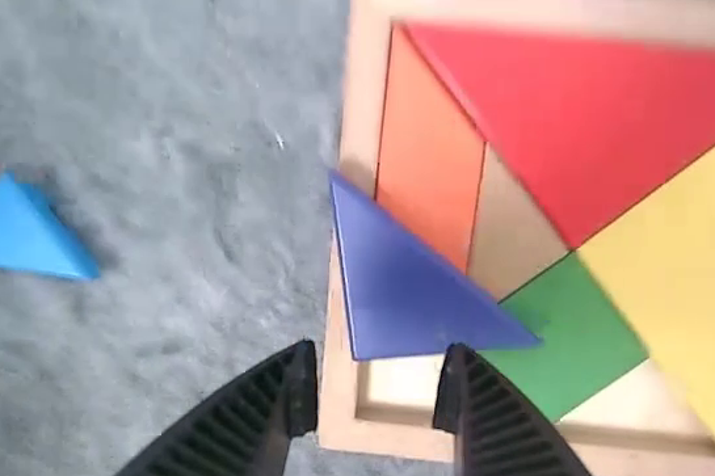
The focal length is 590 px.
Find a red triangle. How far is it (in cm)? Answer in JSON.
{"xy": [600, 109], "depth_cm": 14.2}
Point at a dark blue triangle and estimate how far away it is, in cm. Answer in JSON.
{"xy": [408, 294], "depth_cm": 14.8}
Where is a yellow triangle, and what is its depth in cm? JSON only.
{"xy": [703, 268], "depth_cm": 14.9}
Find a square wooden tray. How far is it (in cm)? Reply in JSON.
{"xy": [364, 109], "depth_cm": 14.7}
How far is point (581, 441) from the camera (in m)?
0.16
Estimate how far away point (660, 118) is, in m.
0.14
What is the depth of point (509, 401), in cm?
10.7
